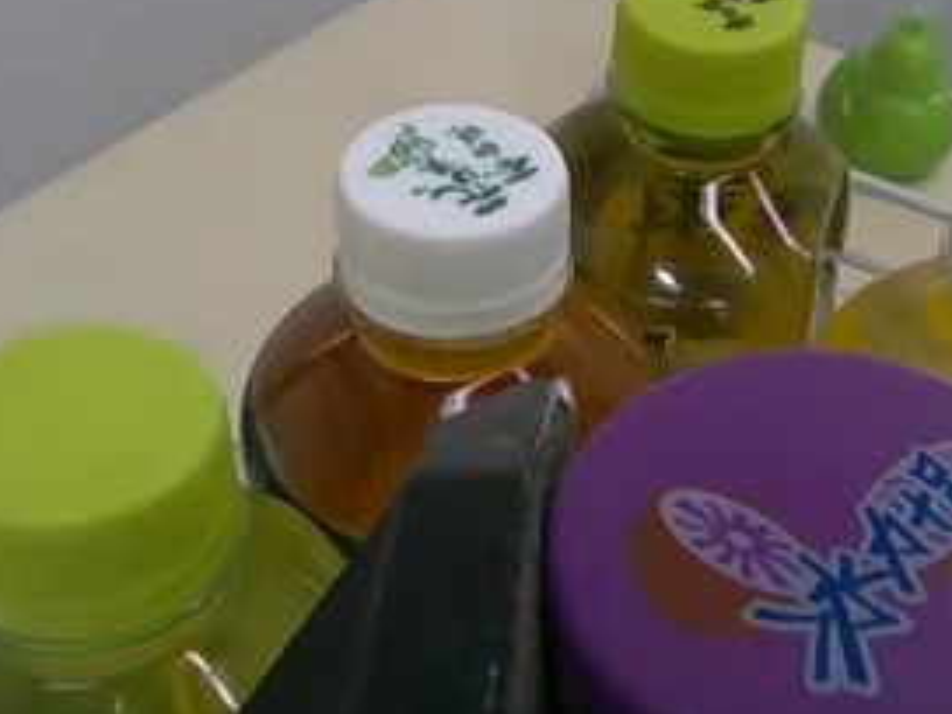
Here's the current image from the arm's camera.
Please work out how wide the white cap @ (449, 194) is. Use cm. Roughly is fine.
3 centimeters wide.

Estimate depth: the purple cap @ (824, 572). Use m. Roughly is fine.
It's 0.07 meters away.

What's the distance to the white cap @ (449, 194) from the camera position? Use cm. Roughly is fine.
Its depth is about 18 centimeters.

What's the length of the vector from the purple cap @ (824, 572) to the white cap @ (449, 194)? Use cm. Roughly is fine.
Somewhere around 11 centimeters.

